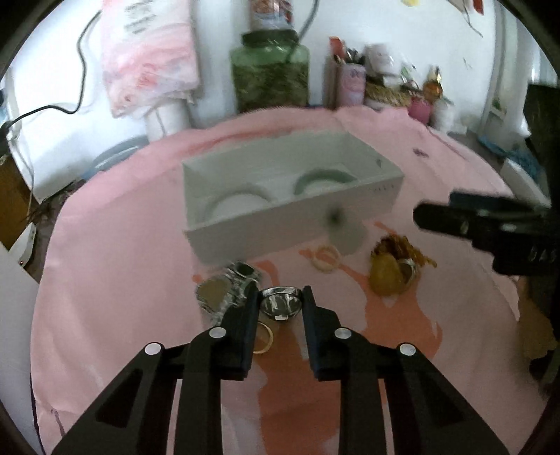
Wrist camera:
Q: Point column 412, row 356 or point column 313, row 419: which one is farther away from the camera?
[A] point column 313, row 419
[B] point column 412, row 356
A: A
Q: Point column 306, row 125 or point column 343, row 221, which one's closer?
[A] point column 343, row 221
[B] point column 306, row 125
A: A
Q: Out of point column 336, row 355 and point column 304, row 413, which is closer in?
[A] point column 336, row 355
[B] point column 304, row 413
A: A
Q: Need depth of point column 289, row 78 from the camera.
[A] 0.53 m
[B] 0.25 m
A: B
